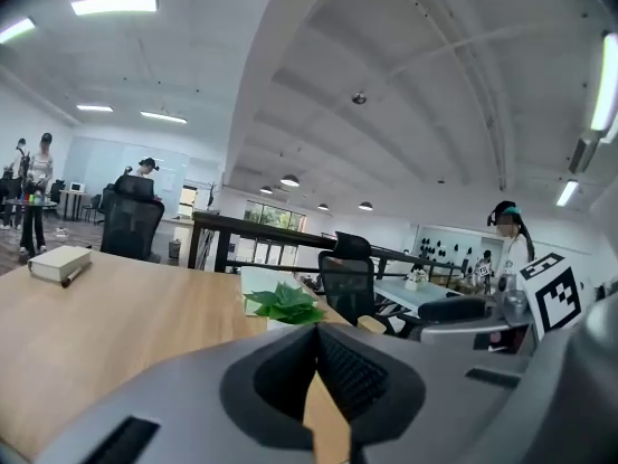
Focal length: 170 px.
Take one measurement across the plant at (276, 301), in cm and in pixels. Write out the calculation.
Physical size ≈ 18.0 cm
Endpoints: (247, 294), (323, 313)
Size in the image = √((323 - 247)² + (313 - 294)²) = 78 px
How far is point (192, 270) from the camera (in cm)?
67.1
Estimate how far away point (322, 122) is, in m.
3.560
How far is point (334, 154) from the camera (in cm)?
487.8
